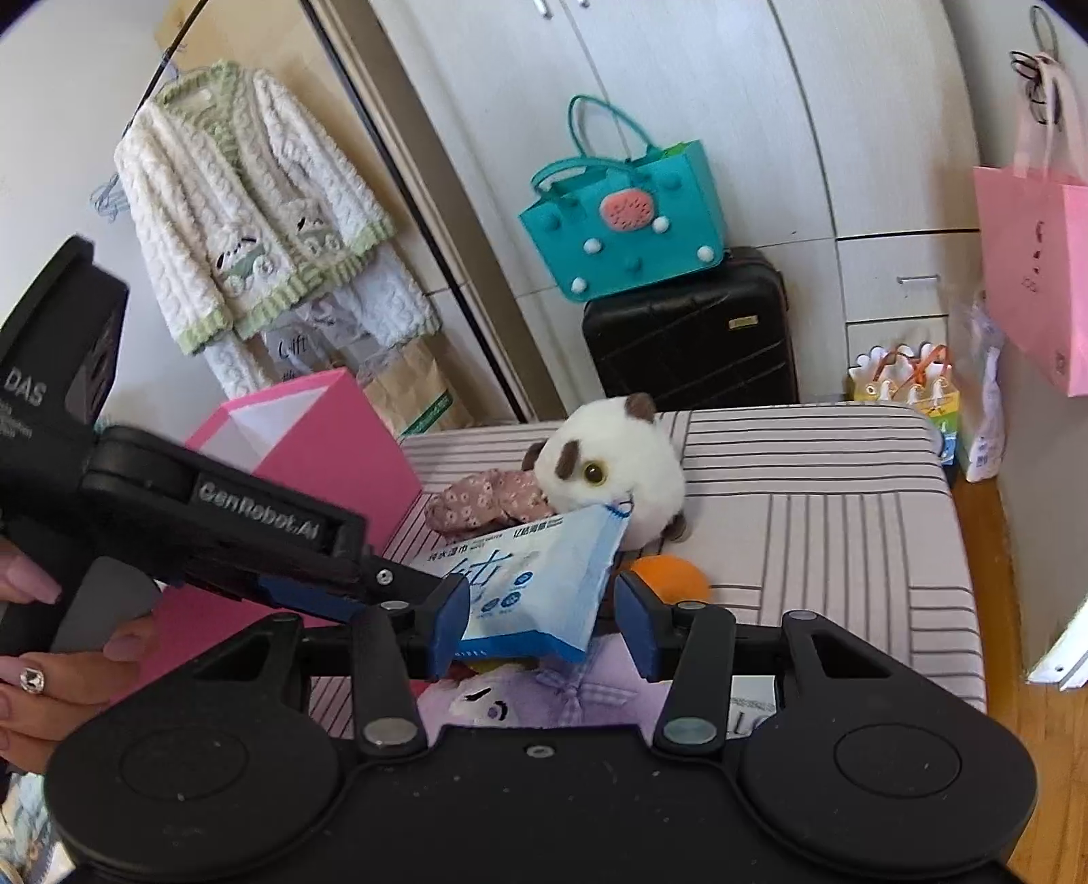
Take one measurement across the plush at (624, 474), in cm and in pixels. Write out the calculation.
Actual size ≈ 6.4 cm
Opposite edges: (553, 507), (675, 452)
Apparent size = √((675 - 553)² + (507 - 452)²) = 134 px
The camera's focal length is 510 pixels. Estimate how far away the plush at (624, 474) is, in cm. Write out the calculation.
Depth = focal length × actual size / apparent size = 510 × 6.4 / 134 = 24.4 cm
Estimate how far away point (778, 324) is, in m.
0.738
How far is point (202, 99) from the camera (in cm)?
70.4
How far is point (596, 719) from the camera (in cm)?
14.7
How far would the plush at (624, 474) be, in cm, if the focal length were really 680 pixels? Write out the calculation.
Depth = focal length × actual size / apparent size = 680 × 6.4 / 134 = 32.5 cm
